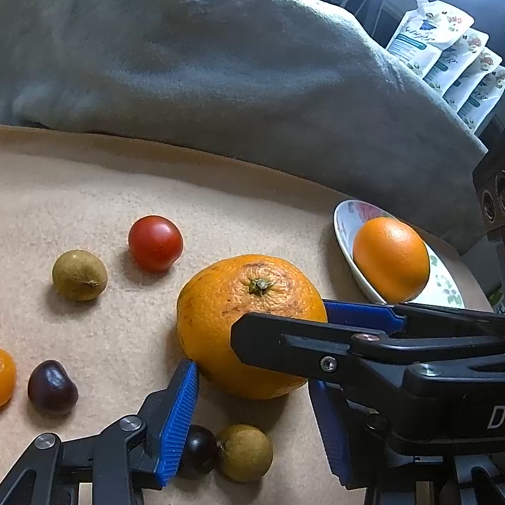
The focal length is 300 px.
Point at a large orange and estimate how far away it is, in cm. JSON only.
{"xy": [390, 254], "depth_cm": 21.3}
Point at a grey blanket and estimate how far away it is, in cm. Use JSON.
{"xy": [266, 75], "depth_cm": 19.5}
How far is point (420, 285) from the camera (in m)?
0.216
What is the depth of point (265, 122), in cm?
22.4
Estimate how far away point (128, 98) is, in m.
0.180
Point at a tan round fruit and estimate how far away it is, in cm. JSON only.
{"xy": [244, 447], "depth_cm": 10.9}
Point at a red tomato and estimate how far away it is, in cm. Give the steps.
Position in the image: (156, 244)
Opposite edges: (135, 261), (173, 223)
Size in pixels = sqrt((173 - 135)^2 + (261 - 223)^2) = 54 px
True size ≈ 3.0 cm
Depth = focal length * true size / size in pixels = 300 * 3.0 / 54 = 16.7 cm
